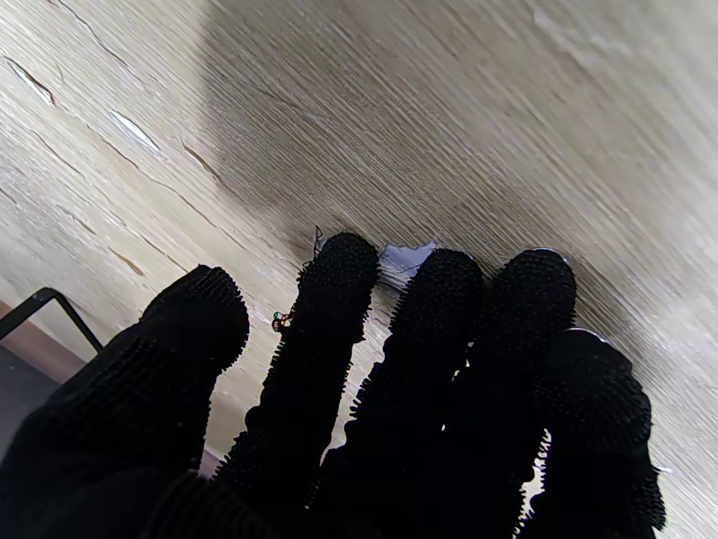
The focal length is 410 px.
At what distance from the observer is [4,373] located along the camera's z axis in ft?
1.270

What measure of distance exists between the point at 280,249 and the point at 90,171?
81mm

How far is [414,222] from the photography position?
0.311ft

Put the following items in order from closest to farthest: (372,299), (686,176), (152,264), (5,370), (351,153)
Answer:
(686,176), (351,153), (372,299), (152,264), (5,370)

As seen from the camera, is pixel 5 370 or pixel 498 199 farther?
pixel 5 370

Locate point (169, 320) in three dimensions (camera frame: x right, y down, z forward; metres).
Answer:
(-0.034, 0.009, 0.071)

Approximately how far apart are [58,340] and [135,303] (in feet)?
0.846

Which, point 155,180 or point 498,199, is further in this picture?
point 155,180

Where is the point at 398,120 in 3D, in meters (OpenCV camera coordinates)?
(0.007, -0.028, 0.080)

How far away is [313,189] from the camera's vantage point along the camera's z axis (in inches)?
3.98

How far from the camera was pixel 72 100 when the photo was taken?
12.0cm

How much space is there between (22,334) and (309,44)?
0.475 metres

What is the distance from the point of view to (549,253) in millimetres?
84

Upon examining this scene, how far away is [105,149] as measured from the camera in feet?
0.427

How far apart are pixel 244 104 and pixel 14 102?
102 mm

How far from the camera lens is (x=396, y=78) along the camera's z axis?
0.246 ft

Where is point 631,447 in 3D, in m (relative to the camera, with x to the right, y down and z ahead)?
(0.047, 0.030, 0.071)

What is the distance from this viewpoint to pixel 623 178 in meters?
0.071

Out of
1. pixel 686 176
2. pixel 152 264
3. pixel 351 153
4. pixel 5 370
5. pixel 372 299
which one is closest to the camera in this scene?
pixel 686 176

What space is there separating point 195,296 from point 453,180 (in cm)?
5.6

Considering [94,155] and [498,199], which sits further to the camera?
[94,155]

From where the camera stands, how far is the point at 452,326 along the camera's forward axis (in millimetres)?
88
